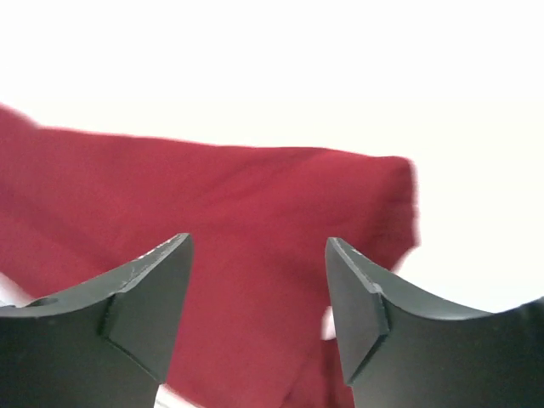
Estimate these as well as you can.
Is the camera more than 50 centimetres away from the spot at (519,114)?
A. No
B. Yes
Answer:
A
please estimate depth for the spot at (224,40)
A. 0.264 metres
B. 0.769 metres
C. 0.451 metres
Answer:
A
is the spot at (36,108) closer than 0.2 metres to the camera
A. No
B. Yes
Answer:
A
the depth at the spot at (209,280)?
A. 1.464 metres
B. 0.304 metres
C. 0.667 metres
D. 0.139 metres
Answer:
B
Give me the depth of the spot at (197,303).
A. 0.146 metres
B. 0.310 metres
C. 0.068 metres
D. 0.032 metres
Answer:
B
